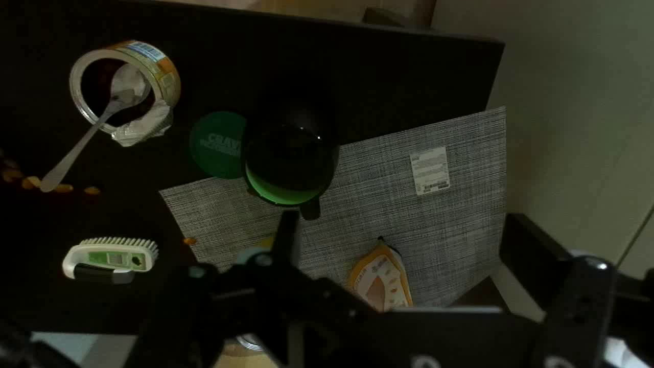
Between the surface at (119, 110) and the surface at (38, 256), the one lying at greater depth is the surface at (38, 256).
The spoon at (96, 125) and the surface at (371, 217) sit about 342 mm from each other.
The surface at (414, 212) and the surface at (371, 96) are 177 mm apart.
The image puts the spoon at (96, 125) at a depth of 377 mm.
